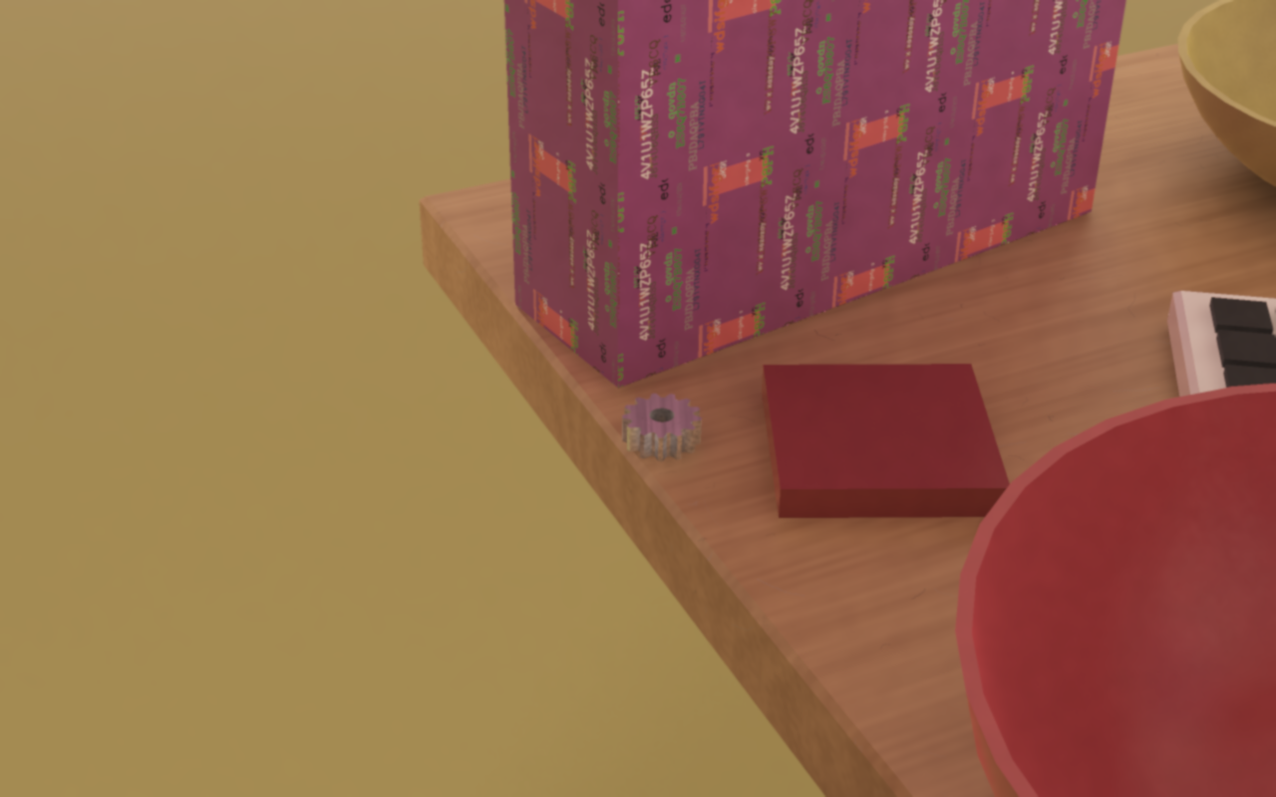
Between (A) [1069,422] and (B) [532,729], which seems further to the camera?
(B) [532,729]

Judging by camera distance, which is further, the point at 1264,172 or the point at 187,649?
the point at 187,649

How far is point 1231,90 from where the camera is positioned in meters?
0.658

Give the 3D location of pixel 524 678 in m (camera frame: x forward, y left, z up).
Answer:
(1.475, 0.093, -0.231)

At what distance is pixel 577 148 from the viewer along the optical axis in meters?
0.496

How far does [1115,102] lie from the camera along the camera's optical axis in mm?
691

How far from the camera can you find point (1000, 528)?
0.353 m

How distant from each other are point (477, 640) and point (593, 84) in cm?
108.3

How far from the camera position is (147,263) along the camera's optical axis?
6.718 feet

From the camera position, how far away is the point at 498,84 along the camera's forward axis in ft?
8.110

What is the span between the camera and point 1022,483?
1.192ft

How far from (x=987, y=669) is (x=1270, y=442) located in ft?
0.332

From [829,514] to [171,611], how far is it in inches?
46.22

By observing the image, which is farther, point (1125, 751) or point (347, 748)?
point (347, 748)

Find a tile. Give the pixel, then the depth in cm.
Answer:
[880, 441], 48.3 cm

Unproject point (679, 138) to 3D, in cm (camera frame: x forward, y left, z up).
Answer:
(48.9, -1.1, 7.1)

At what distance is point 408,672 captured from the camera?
1.480 m

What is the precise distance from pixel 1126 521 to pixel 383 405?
1.466 m
